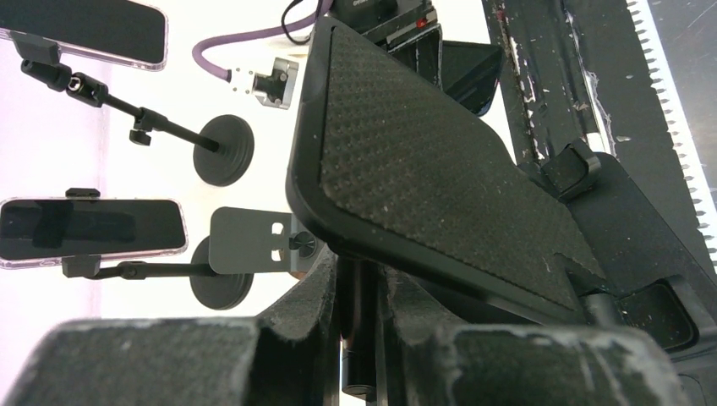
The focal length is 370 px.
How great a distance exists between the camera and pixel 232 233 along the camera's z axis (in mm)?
371

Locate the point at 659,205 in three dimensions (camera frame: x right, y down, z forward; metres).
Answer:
(0.269, 0.001, 0.329)

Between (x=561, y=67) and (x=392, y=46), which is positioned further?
(x=561, y=67)

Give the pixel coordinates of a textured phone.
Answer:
(423,161)

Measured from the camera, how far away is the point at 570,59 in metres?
0.38

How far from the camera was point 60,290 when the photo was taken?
593 millimetres

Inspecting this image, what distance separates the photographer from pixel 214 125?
56.7cm

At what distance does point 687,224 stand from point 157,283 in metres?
0.68

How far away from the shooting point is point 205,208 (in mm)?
567

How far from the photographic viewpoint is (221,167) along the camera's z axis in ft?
1.79

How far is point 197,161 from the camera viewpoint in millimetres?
569

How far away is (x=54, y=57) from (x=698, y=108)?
22.38 inches

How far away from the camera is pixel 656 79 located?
0.35 m

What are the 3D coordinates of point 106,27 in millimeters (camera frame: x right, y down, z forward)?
(-233, -160, 327)

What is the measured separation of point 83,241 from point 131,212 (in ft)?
0.17

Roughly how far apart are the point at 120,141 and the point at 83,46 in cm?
43.7

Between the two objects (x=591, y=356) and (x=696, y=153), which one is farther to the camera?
(x=696, y=153)

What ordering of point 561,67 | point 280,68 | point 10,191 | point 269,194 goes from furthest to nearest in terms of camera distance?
point 10,191 → point 269,194 → point 561,67 → point 280,68
